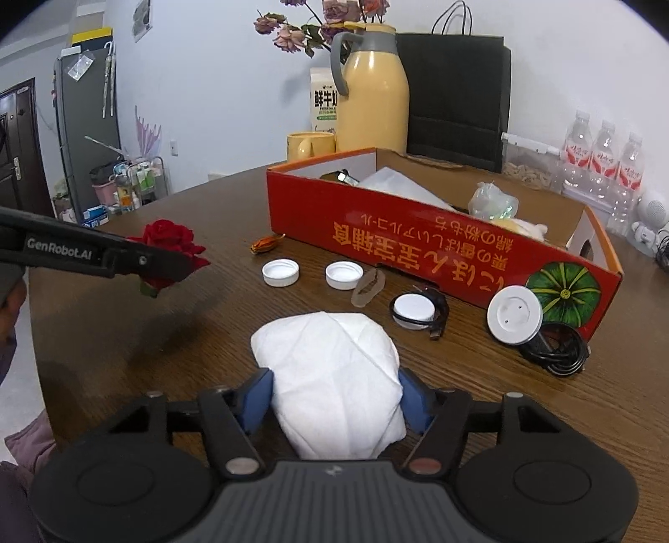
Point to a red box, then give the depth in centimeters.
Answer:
[439,234], 21.4 centimeters

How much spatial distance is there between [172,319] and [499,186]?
404 millimetres

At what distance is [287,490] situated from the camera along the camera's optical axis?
4.8 cm

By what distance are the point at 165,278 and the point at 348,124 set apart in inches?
18.45

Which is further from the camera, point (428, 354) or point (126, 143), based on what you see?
point (126, 143)

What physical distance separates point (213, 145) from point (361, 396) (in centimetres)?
138.8

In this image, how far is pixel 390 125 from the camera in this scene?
0.486m

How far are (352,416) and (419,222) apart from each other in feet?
0.518

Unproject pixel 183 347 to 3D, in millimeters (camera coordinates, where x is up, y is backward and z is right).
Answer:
(-31, -190, -102)

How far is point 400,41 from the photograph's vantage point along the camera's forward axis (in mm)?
477

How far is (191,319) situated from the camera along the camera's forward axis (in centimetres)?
21.3

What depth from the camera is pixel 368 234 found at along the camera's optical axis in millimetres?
253

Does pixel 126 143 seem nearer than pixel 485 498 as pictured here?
No

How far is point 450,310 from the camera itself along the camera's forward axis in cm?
22.3

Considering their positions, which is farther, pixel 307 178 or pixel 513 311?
pixel 307 178

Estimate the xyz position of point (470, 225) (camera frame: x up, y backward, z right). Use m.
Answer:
(0.052, -0.195, 0.093)

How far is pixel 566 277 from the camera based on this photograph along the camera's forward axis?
0.547 ft

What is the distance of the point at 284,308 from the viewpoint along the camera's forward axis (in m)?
0.225
